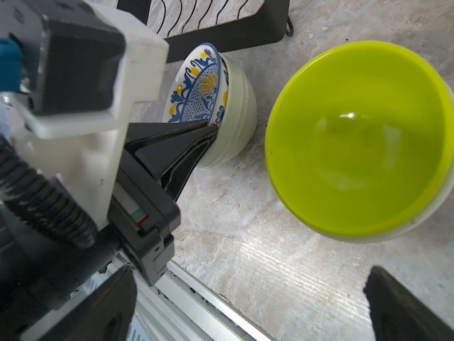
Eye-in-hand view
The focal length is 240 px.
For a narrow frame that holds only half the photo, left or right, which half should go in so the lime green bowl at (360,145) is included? right
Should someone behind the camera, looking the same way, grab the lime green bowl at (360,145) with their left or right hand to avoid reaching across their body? right
